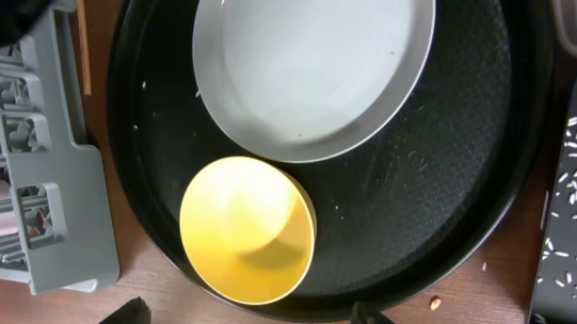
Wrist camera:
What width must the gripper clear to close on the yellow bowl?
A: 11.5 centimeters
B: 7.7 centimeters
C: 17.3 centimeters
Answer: A
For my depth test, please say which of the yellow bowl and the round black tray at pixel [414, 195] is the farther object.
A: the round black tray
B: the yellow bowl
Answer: B
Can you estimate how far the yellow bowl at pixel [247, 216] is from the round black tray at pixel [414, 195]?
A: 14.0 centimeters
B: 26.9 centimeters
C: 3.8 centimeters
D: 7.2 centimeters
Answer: A
